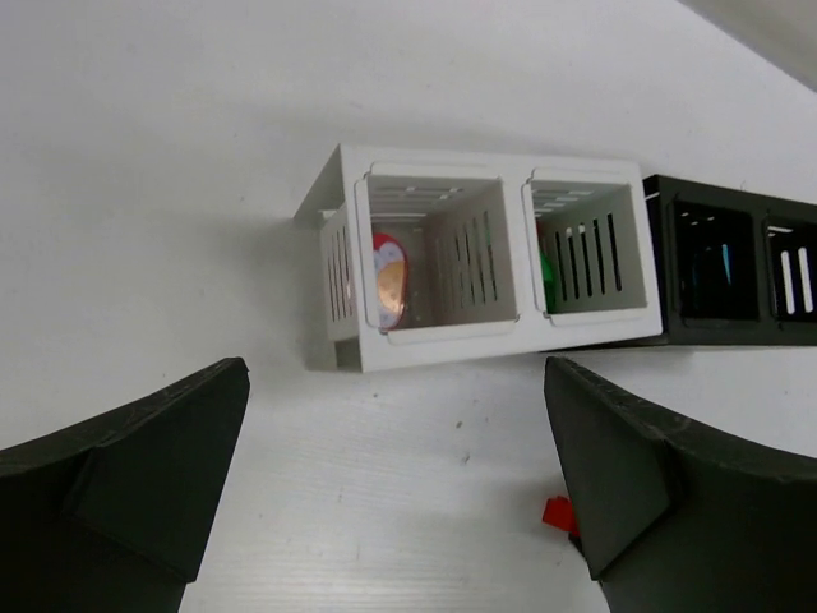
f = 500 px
How far does the white container at (x=464, y=211) sit from the gripper fingertips?
roughly 17.2 centimeters
Is the gap between the fingertips and the black container at (x=735, y=252) smaller than 74 centimeters? (Y/N)
Y.
